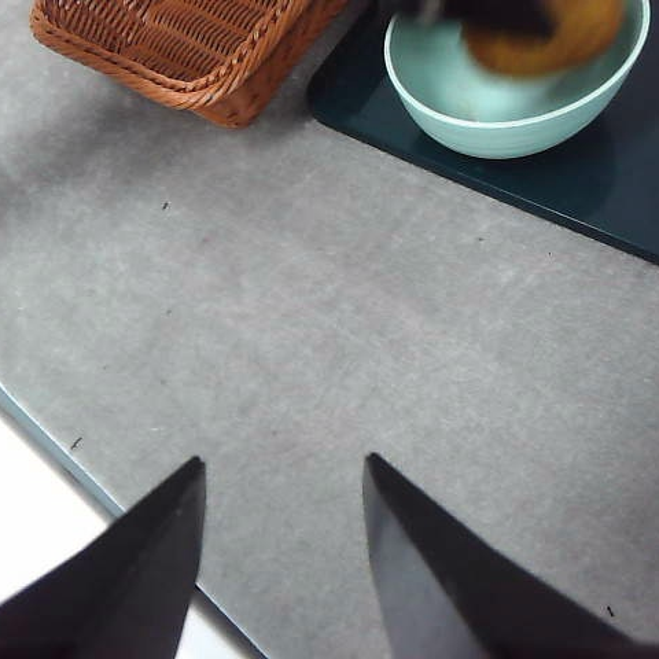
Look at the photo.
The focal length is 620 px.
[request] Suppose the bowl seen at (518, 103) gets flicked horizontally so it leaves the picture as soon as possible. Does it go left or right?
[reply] right
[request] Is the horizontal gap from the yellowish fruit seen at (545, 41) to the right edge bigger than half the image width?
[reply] no
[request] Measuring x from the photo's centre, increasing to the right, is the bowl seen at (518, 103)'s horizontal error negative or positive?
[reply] positive
